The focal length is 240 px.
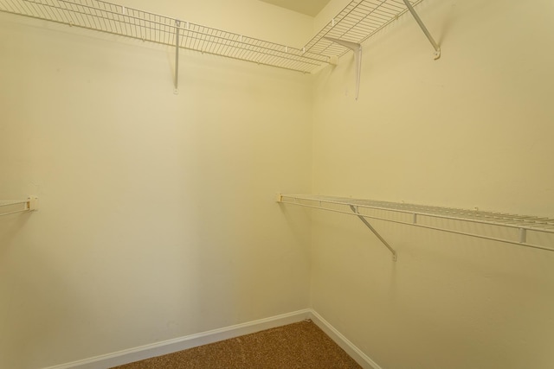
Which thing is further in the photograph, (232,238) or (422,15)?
(232,238)

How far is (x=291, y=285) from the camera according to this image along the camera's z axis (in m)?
2.05

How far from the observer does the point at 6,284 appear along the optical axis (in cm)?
134

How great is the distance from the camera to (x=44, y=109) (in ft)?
4.52

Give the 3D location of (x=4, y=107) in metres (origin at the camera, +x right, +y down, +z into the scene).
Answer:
(-1.48, -0.42, 1.32)

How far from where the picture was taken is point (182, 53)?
1660mm

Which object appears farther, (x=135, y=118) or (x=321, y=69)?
(x=321, y=69)

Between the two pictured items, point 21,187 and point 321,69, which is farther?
point 321,69

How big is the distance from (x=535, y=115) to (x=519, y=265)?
532mm

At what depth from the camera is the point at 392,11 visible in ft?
4.49

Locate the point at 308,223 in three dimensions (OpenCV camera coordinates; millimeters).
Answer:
(274, 338, 2104)

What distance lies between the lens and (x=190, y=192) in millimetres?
1702

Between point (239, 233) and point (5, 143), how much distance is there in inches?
56.7

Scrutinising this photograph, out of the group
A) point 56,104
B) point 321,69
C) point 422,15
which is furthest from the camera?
point 321,69

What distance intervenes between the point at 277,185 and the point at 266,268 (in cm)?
67

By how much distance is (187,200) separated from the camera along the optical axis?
1696mm

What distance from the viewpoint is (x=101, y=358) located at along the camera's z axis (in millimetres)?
1506

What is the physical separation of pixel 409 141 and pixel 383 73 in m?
0.46

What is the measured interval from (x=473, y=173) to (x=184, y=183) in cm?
161

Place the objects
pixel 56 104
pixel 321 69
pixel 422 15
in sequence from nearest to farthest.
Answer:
pixel 422 15, pixel 56 104, pixel 321 69

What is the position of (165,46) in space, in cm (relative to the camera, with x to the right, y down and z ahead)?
(-74, -92, 162)

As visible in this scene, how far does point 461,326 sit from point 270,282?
127cm

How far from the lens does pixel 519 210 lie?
87cm
